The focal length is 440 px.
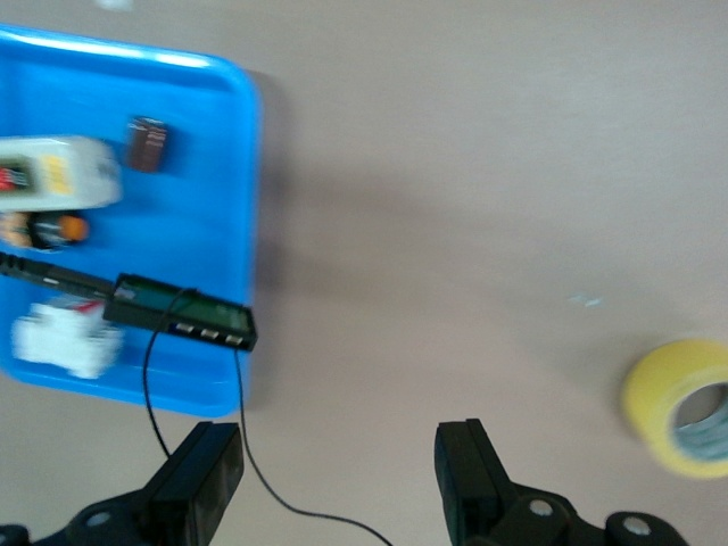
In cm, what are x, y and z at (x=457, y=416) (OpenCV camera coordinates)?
(9.2, 14.1, 44.7)

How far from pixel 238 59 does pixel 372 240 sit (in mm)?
188

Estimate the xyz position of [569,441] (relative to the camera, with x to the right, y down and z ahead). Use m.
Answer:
(0.204, 0.166, 0.442)

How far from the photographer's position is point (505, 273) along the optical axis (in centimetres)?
39.6

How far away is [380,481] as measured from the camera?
1.580 feet

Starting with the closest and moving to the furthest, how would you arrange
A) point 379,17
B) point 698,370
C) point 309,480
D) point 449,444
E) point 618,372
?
point 449,444 < point 379,17 < point 698,370 < point 618,372 < point 309,480

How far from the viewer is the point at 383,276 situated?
0.409 m

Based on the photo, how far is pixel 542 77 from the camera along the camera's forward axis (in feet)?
1.130

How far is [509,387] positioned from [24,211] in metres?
0.476

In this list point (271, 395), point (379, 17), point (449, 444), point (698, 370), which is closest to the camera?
point (449, 444)

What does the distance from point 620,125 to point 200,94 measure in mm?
347

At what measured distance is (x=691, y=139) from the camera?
34.7 cm

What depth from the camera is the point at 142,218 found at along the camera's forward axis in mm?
415

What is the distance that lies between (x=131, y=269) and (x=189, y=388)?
0.439 feet

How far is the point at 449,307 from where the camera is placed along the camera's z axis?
411 millimetres

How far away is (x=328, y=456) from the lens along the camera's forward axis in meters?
0.479

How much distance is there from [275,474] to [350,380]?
0.154 meters

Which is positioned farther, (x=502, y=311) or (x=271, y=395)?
(x=271, y=395)

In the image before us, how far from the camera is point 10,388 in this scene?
1.627ft

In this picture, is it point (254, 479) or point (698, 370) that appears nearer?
point (698, 370)

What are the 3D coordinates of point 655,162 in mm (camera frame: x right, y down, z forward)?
(234, -94, 354)

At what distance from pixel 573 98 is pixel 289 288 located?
0.958 feet

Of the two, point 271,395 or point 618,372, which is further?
point 271,395
